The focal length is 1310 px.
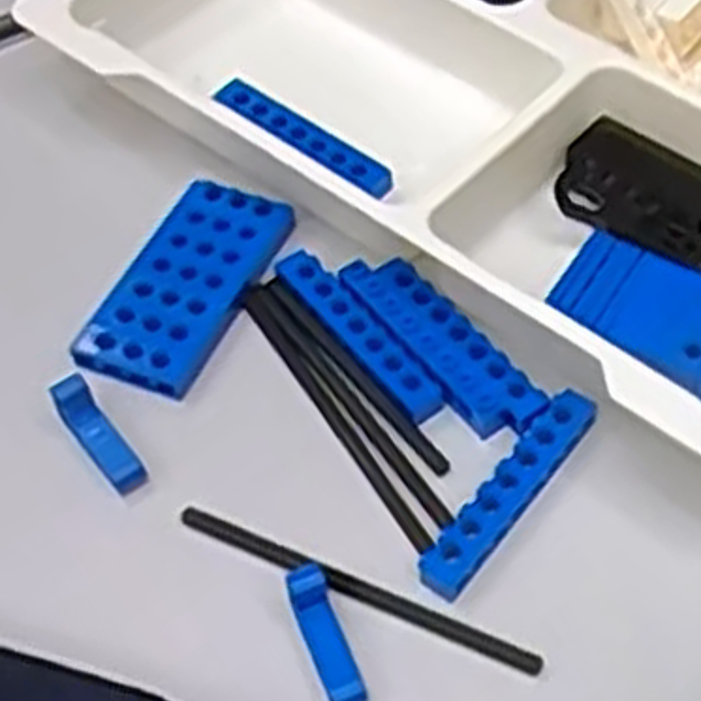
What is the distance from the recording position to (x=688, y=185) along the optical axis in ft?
1.213

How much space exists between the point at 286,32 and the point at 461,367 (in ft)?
0.528

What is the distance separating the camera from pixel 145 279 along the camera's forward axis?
365mm

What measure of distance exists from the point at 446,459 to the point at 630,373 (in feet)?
0.177

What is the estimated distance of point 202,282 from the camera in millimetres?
364

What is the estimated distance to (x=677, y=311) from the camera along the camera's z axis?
33.9cm

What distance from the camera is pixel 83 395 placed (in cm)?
34.0

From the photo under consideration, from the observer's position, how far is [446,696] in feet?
0.981

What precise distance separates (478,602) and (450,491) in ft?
0.099

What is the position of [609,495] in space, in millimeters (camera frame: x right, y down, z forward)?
(65, 37, 329)

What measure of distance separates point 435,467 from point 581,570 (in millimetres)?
45

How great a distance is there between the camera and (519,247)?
383 millimetres

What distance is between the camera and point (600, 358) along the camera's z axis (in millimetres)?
313

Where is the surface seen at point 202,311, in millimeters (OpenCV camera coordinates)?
(-39, -11, 359)

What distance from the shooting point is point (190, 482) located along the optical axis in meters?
0.336

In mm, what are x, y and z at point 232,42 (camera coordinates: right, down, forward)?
(-39, -103, 441)
